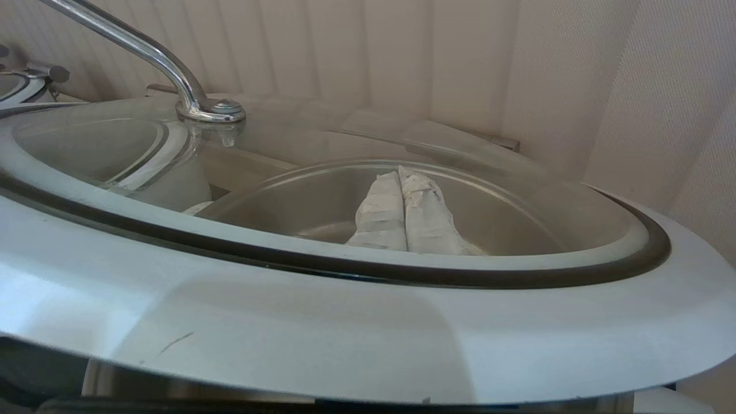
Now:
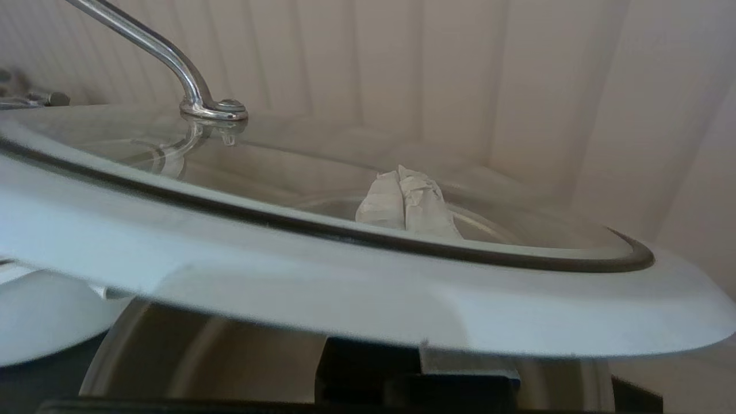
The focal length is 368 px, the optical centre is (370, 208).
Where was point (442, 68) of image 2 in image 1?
[455, 29]
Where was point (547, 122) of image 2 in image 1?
[565, 84]
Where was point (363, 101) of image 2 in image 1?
[371, 68]
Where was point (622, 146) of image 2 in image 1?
[644, 108]
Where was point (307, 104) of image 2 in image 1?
[313, 73]
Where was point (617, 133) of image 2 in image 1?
[639, 94]
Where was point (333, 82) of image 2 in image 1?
[340, 48]
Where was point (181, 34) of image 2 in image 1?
[182, 2]
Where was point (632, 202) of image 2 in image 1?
[652, 167]
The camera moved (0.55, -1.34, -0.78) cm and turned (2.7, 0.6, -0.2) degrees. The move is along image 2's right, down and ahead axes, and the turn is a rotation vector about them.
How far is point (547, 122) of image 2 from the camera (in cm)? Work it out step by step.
Same point in image 1: (565, 84)
Lens distortion: small
With the camera's turn undone = (565, 84) rotated by (-2.7, -0.6, 0.2) degrees = (558, 104)
Shift in y = 104 − 122 = -18 px
Pixels from centre = 104 − 208 = -104 px
Depth = (focal length × move down − pixels from centre × move ahead) / shift = (368 × (-1.34) − (-104) × (-0.78)) / (-18) = (-493.12 − 81.12) / (-18) = -574.24 / (-18) = 31.9 cm
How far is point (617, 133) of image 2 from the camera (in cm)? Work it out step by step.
Same point in image 1: (639, 94)
Lens distortion: small
With the camera's turn undone = (639, 94) rotated by (-2.7, -0.6, 0.2) degrees = (630, 114)
Shift in y = 114 − 133 = -19 px
Pixels from centre = 114 − 208 = -94 px
Depth = (focal length × move down − pixels from centre × move ahead) / shift = (368 × (-1.34) − (-94) × (-0.78)) / (-19) = (-493.12 − 73.32) / (-19) = -566.44 / (-19) = 29.8 cm
